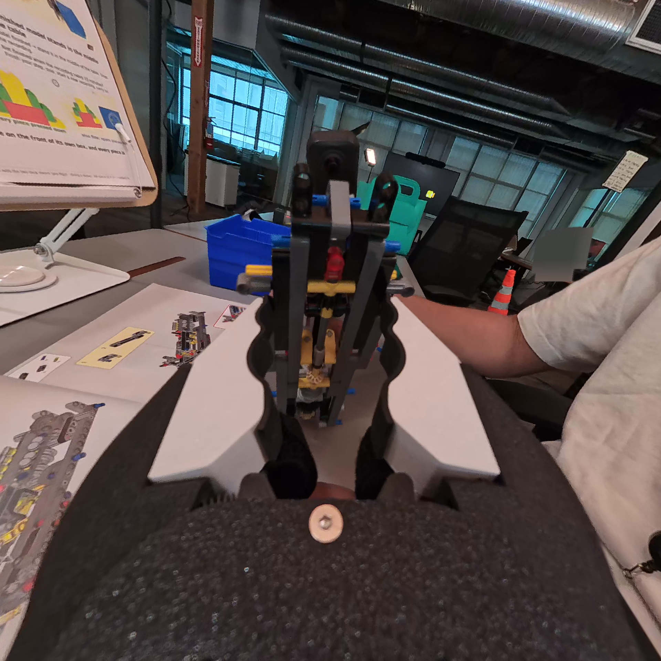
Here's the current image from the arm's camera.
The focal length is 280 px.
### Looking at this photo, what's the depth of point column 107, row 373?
0.265 metres

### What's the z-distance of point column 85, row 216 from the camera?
0.382 metres

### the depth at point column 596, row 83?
3.668 metres

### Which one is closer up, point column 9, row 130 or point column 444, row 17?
point column 9, row 130

